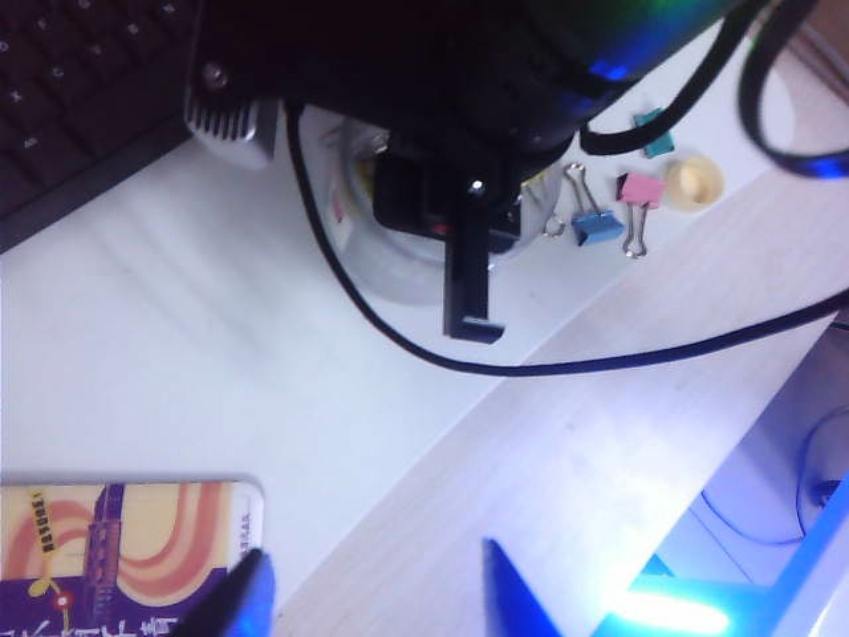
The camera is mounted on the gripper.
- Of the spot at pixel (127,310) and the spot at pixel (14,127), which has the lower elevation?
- the spot at pixel (127,310)
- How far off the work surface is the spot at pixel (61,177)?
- 1.8 centimetres
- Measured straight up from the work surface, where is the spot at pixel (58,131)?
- 2.2 centimetres
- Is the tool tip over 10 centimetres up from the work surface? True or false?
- true
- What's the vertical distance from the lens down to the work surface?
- 29.1 centimetres
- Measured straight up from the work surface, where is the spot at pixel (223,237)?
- 0.0 centimetres
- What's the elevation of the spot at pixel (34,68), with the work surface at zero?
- 2.6 centimetres
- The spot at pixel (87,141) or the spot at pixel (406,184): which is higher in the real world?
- the spot at pixel (406,184)
